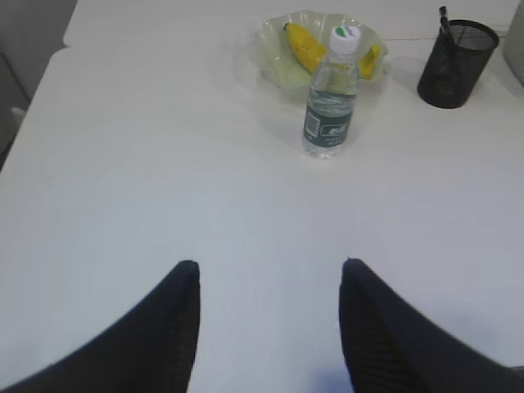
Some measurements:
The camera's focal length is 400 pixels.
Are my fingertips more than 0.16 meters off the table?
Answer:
yes
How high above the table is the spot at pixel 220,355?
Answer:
0.000 meters
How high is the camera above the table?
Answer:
0.409 meters
